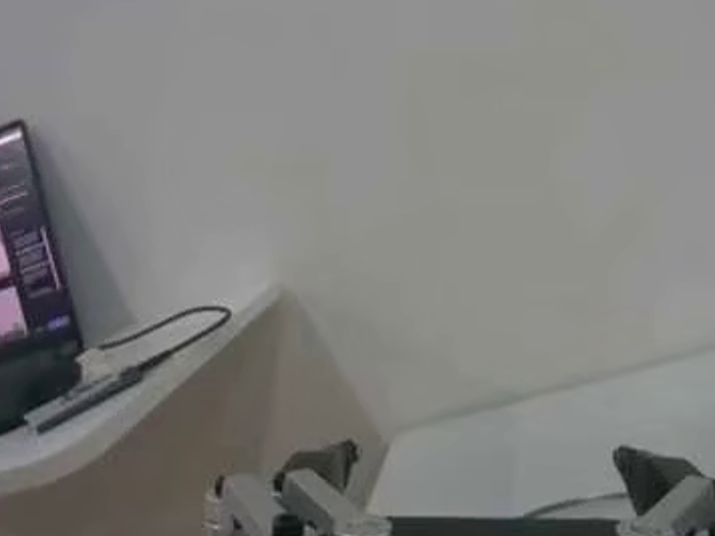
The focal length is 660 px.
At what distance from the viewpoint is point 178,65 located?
2.350 ft

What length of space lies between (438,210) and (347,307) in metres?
0.15

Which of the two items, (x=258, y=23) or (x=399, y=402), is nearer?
(x=258, y=23)

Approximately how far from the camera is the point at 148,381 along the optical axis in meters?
0.51

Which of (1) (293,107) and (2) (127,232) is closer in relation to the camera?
(1) (293,107)

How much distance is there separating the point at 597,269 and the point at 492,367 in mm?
156

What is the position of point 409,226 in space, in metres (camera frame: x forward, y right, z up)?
(0.693, 0.057, 0.043)

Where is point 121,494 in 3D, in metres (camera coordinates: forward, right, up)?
(0.901, -0.300, -0.294)

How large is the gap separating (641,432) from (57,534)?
797mm

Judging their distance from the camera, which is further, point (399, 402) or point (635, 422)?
point (399, 402)

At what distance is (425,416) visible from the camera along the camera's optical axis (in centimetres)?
74.4

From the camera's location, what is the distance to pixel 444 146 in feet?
2.17

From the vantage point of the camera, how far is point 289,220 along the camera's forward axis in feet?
2.39

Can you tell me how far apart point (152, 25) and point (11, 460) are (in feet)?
1.48

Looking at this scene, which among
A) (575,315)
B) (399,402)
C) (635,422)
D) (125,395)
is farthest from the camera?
(399,402)

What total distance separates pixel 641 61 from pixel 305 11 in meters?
0.33

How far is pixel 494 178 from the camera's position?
2.148ft

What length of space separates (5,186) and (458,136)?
491 millimetres

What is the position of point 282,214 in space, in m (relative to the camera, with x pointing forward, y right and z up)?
(0.729, -0.076, 0.056)

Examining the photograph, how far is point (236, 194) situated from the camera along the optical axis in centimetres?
73.8

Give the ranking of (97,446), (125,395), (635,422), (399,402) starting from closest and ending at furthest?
1. (97,446)
2. (125,395)
3. (635,422)
4. (399,402)

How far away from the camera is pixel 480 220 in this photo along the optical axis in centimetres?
67.0

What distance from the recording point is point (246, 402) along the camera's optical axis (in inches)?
31.76
